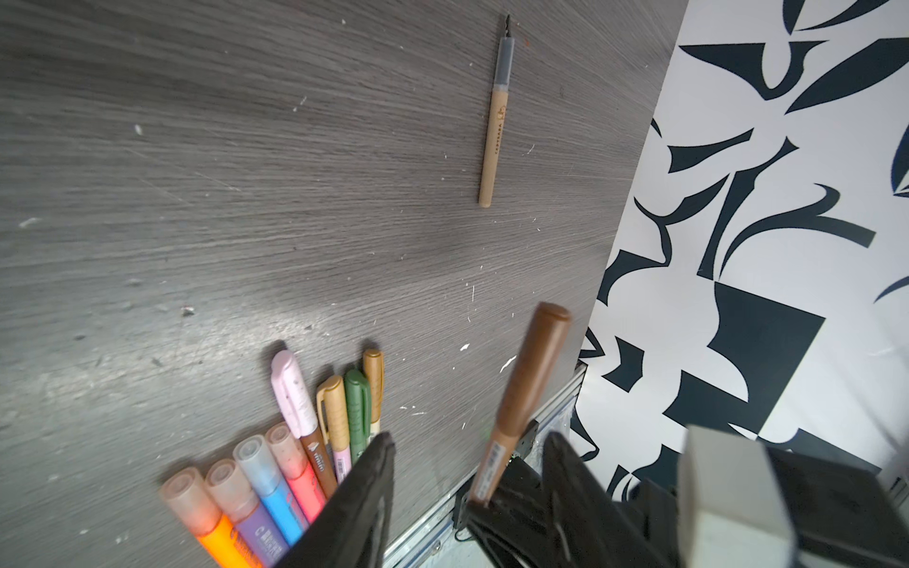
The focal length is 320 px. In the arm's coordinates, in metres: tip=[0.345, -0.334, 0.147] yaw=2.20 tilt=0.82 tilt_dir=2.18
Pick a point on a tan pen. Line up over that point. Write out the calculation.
Tan pen: pixel (494, 132)
Going straight down, the gripper lands at: (285, 289)
Gap right in the image ≈ 0.161 m
Gap up in the image ≈ 0.065 m
Image right, in the arm's axes = (cos(yaw), sin(yaw)) = (cos(2.20), sin(2.20)) = (-0.589, 0.808)
Image up, in the arm's axes = (-sin(yaw), cos(yaw)) = (-0.808, -0.589)
Move = gap right × image right + gap up × image up = 0.161 × (-0.589, 0.808) + 0.065 × (-0.808, -0.589) = (-0.147, 0.092) m
New position = tip + move = (0.345, -0.334) + (-0.147, 0.092) = (0.198, -0.242) m
Length of the move = √((-0.147)² + 0.092²) = 0.173 m
Lined up to begin with (within 0.02 m)? 0.173 ≥ 0.02, so no
